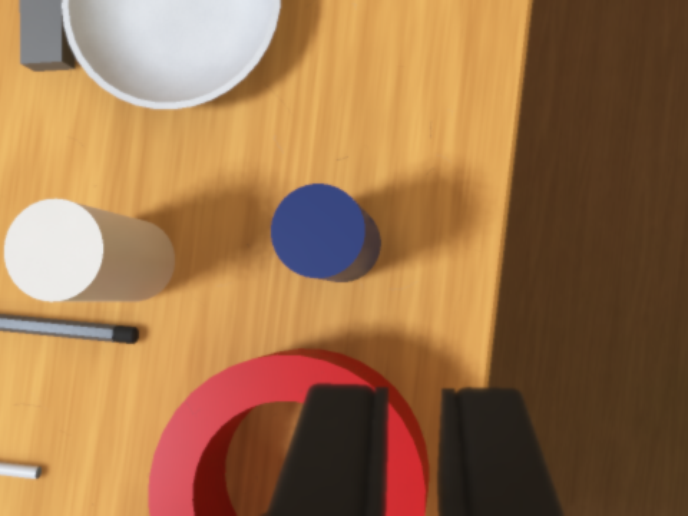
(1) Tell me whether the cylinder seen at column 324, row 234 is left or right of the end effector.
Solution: Left.
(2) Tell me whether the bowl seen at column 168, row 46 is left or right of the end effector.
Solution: Left.
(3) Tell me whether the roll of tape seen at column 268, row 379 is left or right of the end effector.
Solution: Left.
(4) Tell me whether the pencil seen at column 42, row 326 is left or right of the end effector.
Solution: Left.
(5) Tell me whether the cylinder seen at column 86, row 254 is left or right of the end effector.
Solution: Left.
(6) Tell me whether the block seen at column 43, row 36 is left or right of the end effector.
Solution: Left.
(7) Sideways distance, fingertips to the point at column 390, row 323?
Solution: 0.3 in to the left.
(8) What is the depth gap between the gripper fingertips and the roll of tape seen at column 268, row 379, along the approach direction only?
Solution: Approximately 7.5 in.
